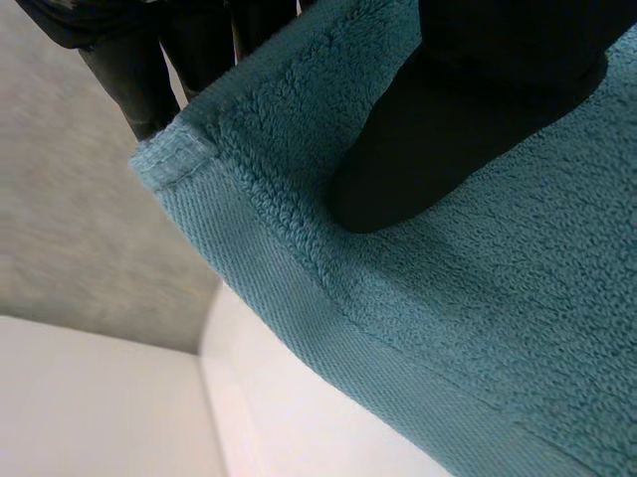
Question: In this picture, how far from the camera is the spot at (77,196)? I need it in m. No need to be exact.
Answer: 0.49 metres

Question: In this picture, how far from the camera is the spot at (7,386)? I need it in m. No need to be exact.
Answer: 0.36 metres

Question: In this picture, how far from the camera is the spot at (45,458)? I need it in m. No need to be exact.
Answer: 0.31 metres

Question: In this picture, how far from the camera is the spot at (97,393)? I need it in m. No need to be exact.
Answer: 0.40 metres

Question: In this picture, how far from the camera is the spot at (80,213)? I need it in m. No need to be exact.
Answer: 0.49 metres

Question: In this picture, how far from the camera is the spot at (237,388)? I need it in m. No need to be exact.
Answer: 0.39 metres

